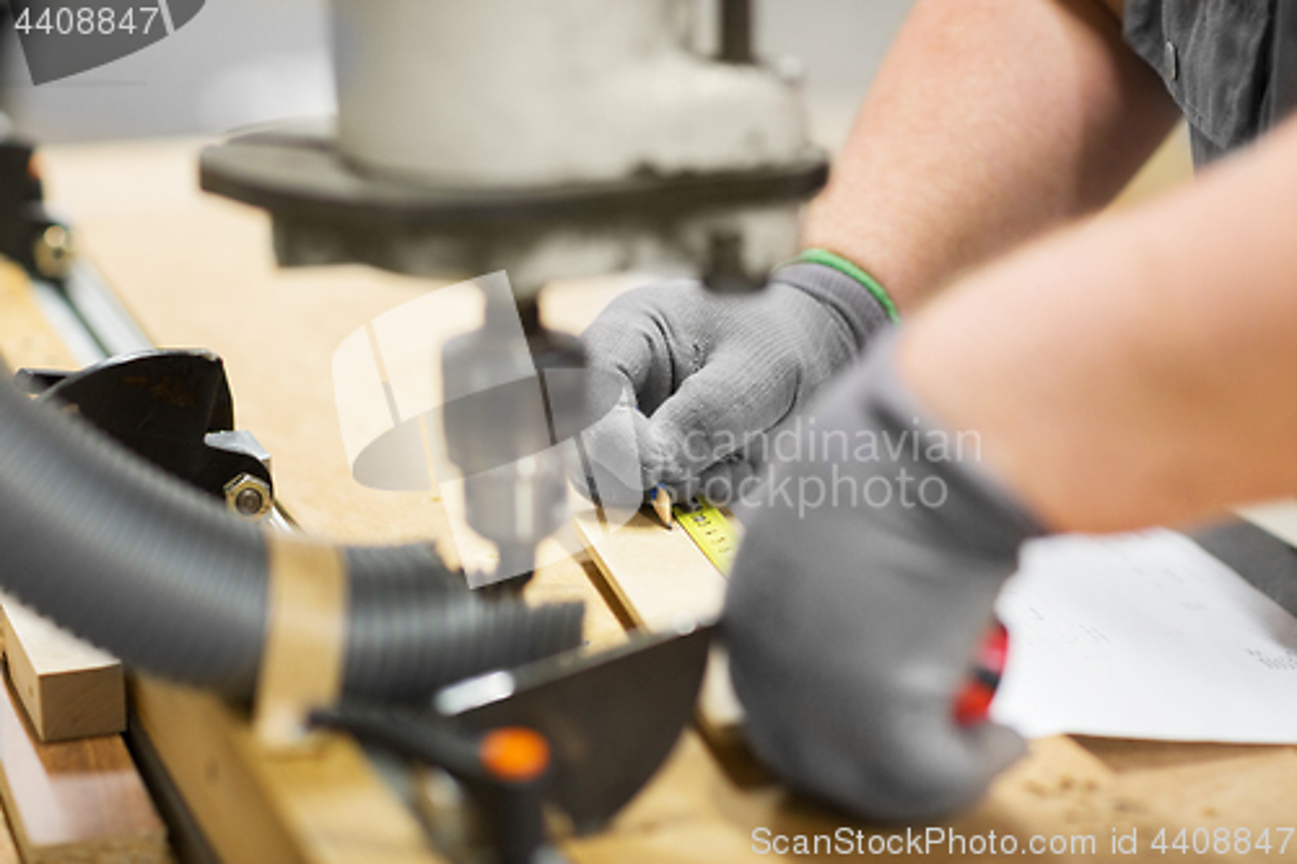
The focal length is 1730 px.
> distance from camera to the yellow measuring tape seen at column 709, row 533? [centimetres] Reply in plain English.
Depth: 71.7cm.
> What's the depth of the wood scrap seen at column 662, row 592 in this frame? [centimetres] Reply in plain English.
Close to 66.8cm.
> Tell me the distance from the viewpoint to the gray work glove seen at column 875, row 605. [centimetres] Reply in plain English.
Around 50.4cm.
